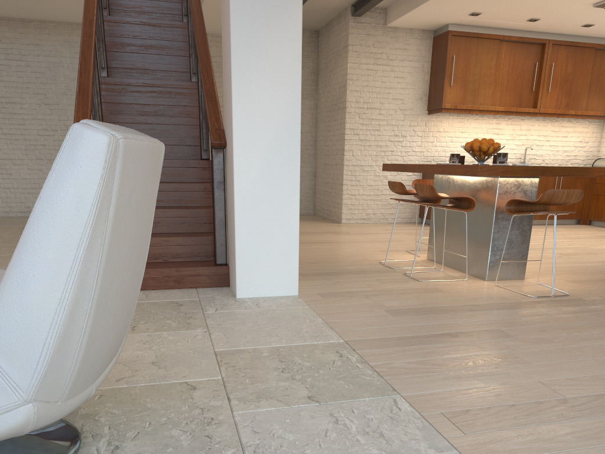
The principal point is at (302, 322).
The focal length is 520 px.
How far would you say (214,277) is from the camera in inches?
152

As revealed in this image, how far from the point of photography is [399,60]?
762 centimetres

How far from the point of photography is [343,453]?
1.70 metres

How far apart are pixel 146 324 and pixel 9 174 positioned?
265 inches

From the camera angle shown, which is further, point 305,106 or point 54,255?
point 305,106

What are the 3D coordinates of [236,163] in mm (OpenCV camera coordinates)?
(-431, -1034, 3337)

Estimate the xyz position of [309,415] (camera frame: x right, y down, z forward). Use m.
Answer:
(0.03, 0.35, 1.95)

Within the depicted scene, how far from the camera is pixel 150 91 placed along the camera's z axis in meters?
5.17

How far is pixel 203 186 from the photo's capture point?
4.38m

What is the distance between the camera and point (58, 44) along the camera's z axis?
25.5ft

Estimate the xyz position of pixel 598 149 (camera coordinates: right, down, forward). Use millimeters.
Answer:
(5124, -3000, 8925)

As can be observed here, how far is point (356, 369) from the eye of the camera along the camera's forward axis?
2.40 meters

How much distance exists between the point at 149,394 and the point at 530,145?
848cm

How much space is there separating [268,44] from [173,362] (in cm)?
208

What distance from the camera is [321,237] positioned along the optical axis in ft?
21.7

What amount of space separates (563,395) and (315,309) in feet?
5.31

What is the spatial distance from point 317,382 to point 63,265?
4.25ft

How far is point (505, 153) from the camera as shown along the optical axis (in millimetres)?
4052

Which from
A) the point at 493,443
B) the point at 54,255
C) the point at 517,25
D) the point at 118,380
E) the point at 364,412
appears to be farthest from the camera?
the point at 517,25

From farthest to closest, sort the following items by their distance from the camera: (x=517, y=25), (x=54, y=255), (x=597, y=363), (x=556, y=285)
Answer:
(x=517, y=25) → (x=556, y=285) → (x=597, y=363) → (x=54, y=255)

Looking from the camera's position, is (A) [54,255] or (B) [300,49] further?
(B) [300,49]

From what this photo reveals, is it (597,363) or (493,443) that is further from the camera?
(597,363)

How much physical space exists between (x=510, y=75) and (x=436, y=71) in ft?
3.77
